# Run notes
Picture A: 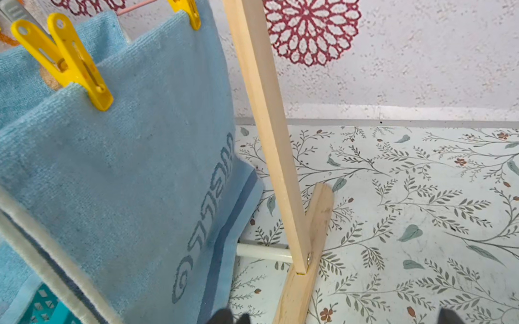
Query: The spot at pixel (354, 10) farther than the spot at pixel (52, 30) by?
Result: 26.9 cm
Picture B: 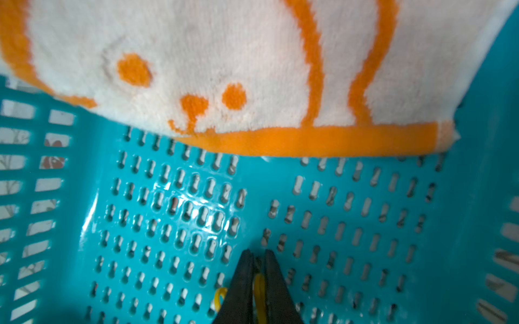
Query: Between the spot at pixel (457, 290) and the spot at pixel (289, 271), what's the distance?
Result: 7.7 cm
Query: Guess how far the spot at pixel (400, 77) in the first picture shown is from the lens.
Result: 51.2 cm
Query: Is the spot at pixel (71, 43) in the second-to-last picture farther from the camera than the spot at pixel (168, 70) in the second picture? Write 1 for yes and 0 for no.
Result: 1
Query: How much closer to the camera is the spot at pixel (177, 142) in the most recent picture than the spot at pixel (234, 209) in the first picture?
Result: 33.8 cm
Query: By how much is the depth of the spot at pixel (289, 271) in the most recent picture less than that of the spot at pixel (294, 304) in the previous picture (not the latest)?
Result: 23.9 cm
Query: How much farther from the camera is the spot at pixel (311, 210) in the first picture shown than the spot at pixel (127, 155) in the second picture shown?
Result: 31.3 cm
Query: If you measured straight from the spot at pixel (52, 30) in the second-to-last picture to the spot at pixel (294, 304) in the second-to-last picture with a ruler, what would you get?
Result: 28.5 cm
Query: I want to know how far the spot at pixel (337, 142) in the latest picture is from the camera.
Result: 8.7 cm
